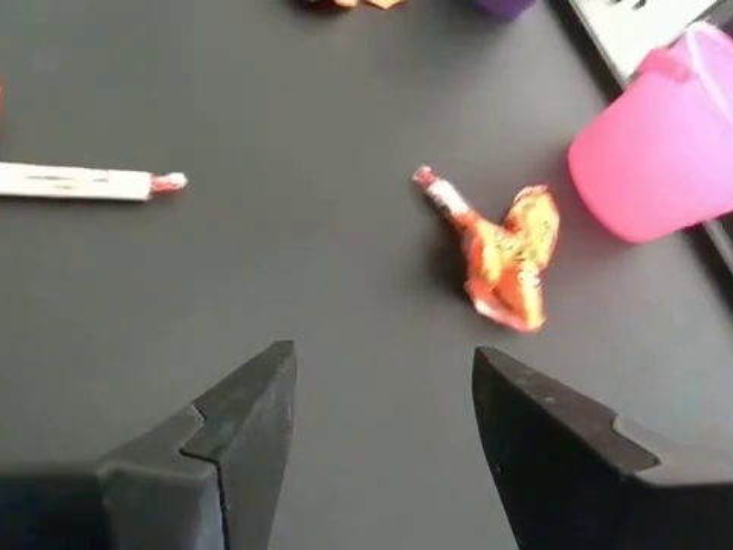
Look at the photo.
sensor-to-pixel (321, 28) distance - 33.2 cm
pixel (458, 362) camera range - 27.3 cm
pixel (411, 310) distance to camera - 27.0 cm
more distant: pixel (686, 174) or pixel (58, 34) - pixel (686, 174)
